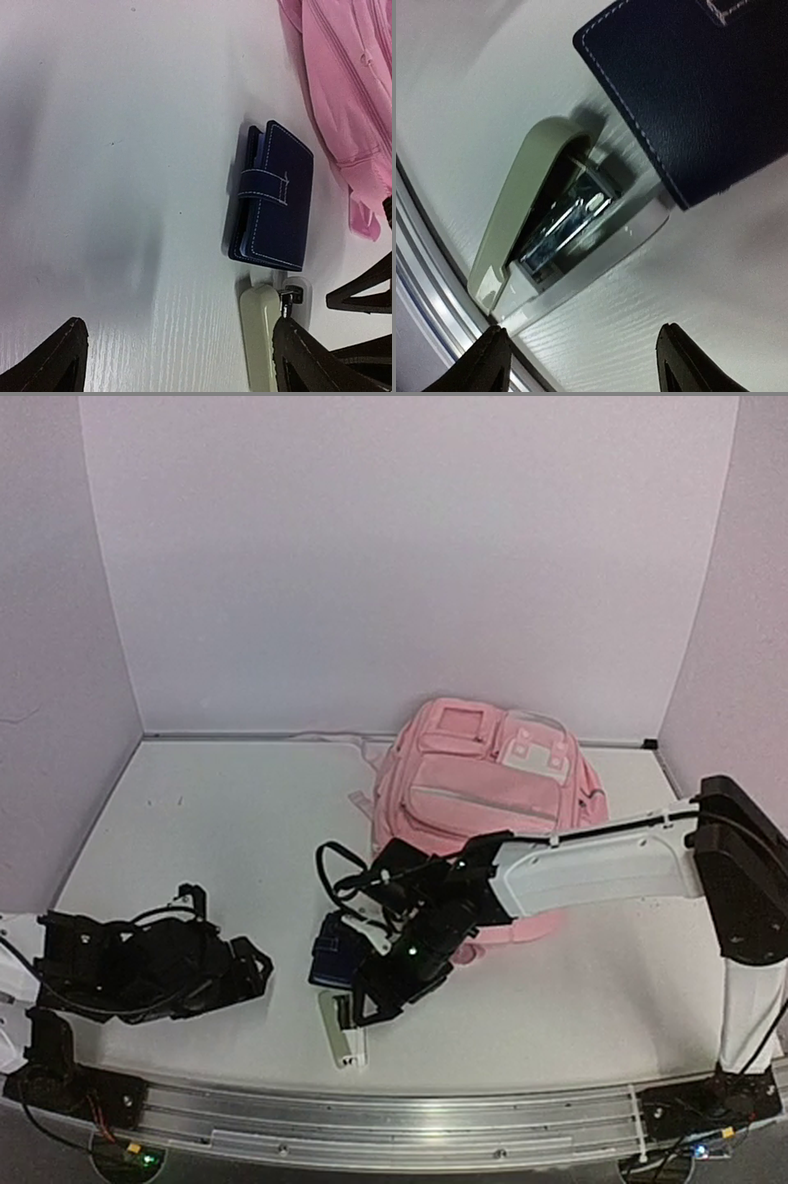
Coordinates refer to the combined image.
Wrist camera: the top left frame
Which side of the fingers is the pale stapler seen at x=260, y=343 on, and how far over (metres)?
0.055 m right
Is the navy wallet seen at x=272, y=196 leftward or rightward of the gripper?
right
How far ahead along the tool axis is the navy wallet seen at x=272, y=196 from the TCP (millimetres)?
107 mm
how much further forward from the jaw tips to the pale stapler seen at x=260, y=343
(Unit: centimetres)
4.8 cm
